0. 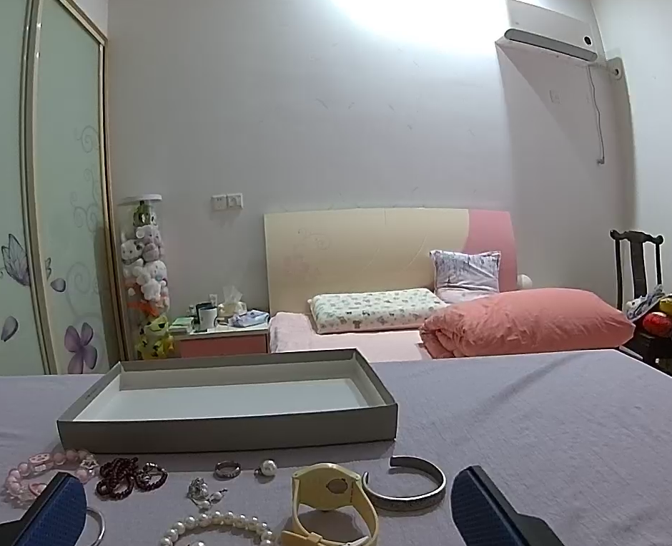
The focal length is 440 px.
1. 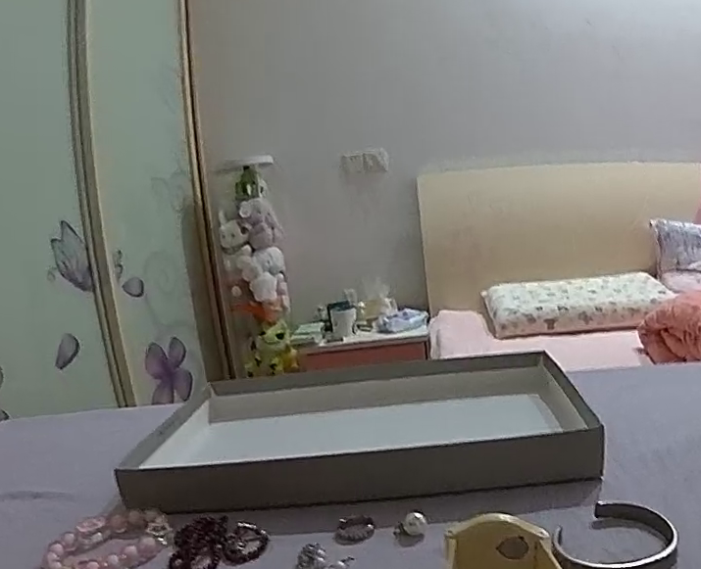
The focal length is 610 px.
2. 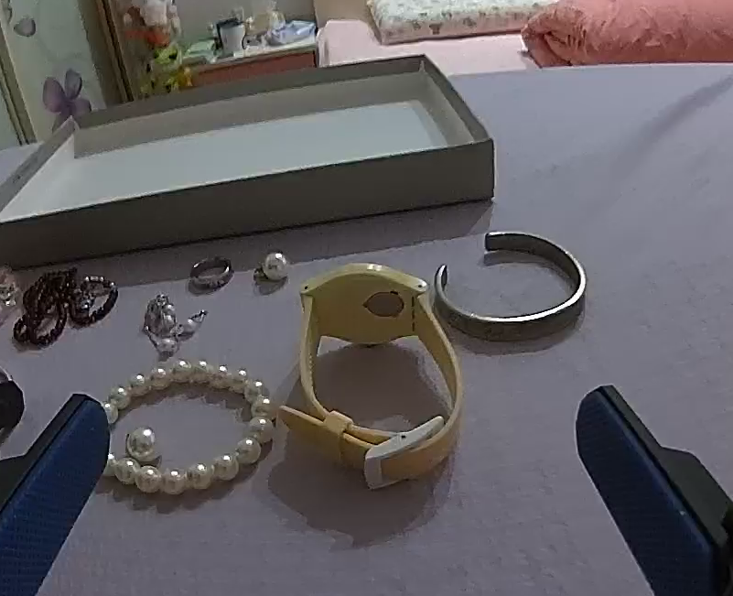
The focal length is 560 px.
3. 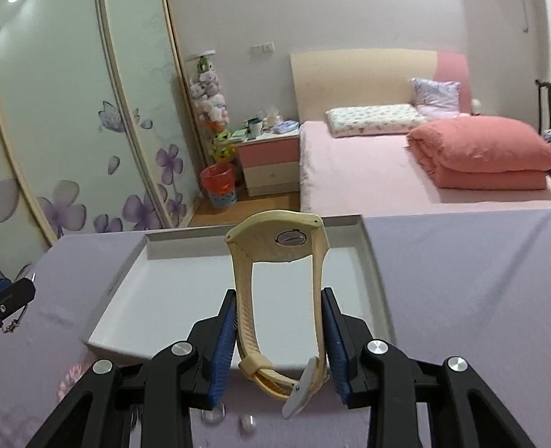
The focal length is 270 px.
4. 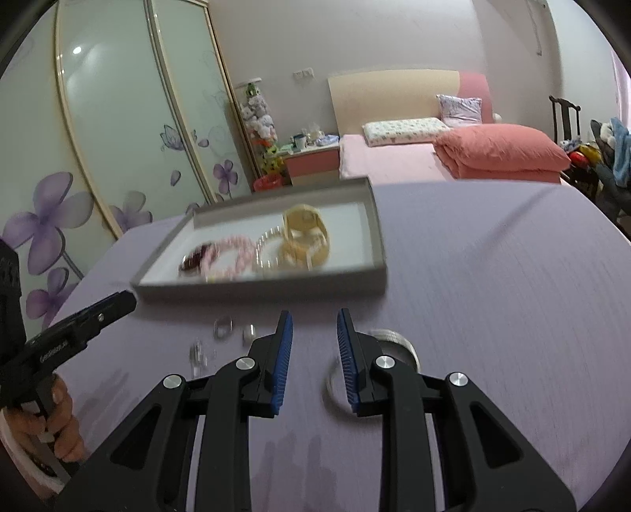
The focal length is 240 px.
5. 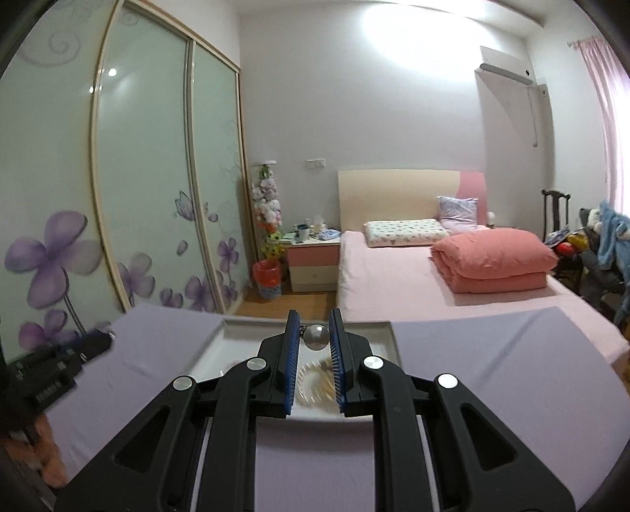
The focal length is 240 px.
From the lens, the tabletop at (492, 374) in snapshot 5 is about 0.27 m away.
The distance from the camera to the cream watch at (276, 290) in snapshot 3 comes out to 0.30 m.
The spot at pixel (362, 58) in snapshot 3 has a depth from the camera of 1.69 m.
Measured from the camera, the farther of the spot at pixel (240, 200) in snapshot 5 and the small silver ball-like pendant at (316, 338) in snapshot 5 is the spot at pixel (240, 200) in snapshot 5.
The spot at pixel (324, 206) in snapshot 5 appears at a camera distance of 2.24 m.
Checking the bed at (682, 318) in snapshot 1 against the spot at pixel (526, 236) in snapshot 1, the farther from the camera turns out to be the spot at pixel (526, 236) in snapshot 1.
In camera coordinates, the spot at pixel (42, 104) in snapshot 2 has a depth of 1.51 m.
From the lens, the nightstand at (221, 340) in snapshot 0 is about 2.09 m away.
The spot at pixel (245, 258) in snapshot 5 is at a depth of 2.23 m.
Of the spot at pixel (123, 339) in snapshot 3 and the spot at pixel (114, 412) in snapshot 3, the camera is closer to the spot at pixel (114, 412) in snapshot 3.
